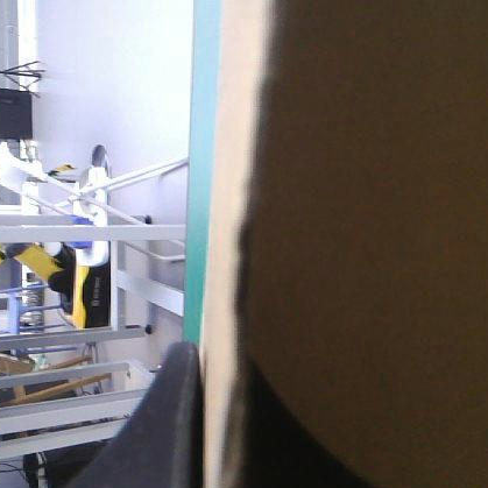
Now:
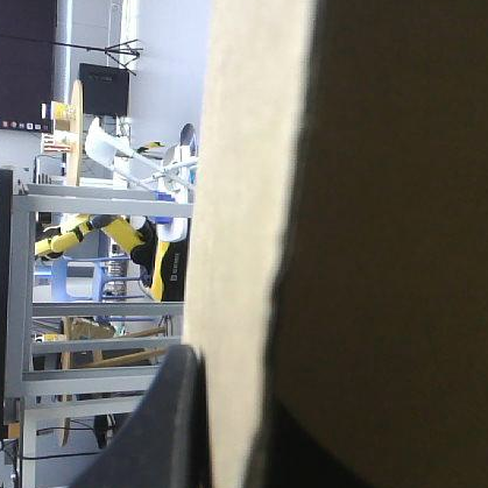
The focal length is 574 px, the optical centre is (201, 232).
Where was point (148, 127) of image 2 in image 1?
[56, 150]
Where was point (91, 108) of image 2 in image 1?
out of view
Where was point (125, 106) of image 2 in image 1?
[29, 129]
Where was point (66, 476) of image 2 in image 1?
out of view
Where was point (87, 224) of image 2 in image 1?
[0, 253]
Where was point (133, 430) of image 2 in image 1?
on the gripper
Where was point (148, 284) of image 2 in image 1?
[69, 312]
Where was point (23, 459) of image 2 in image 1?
out of view
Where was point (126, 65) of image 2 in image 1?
[27, 87]
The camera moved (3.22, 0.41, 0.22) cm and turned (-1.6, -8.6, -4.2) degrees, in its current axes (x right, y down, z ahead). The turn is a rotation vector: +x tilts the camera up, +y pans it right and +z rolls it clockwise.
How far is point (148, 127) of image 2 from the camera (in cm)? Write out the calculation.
Same point in image 1: (56, 150)
Lens distortion: small
Corrected for the turn = (56, 150) rotated by (1.6, 8.6, 4.2) degrees = (151, 129)
Parallax in x = 151 - 148 = 3 px, too small to triangulate
Depth by eye ≈ 486.4 cm
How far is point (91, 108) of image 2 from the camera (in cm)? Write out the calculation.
Same point in image 1: out of view, so can't triangulate
Depth by eye ≈ 558.0 cm
